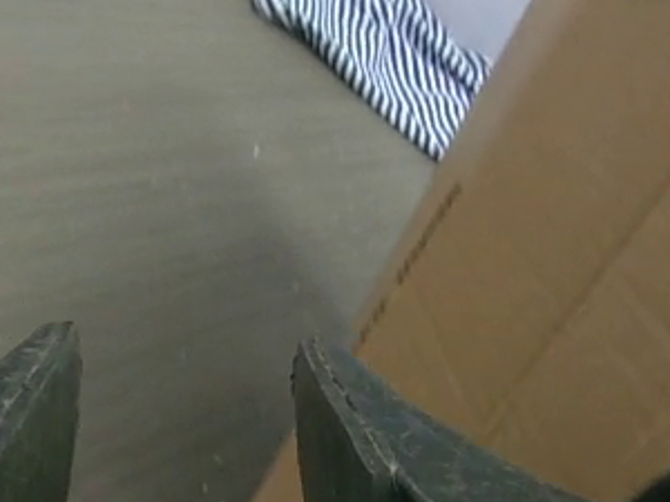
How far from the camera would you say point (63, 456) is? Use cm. 13 cm
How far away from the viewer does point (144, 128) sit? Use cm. 53 cm
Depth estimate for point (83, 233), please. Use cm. 45 cm
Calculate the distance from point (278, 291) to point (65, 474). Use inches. 16 in
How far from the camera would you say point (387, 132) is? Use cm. 74 cm
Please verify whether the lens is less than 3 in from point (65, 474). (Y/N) N
